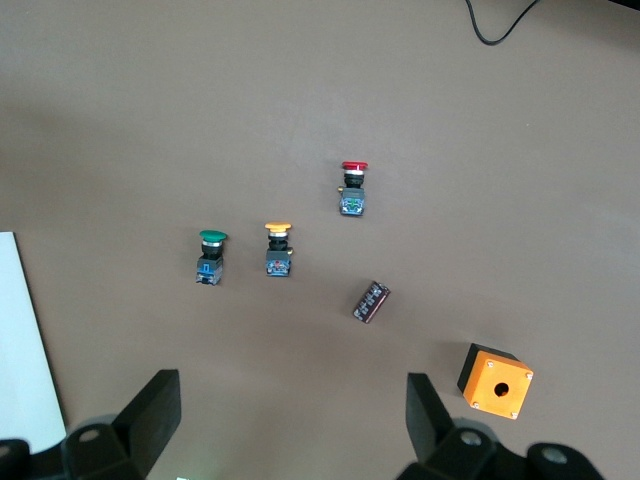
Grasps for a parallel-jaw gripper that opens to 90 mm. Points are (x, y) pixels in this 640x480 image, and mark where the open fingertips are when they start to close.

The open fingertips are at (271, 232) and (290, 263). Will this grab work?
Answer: No

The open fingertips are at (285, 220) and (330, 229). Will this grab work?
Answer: No

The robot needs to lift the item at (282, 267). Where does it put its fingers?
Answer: [[262, 248], [298, 248]]

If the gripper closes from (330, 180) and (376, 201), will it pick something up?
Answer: Yes

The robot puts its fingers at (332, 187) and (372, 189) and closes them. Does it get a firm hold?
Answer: Yes

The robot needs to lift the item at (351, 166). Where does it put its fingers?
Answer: [[335, 187], [369, 189]]

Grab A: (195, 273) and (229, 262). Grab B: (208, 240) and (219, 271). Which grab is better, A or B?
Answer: A

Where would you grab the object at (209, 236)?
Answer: [[197, 253], [230, 259]]

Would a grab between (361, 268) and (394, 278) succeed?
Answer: No

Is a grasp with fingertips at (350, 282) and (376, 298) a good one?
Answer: No

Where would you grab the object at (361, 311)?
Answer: [[358, 291], [383, 309]]

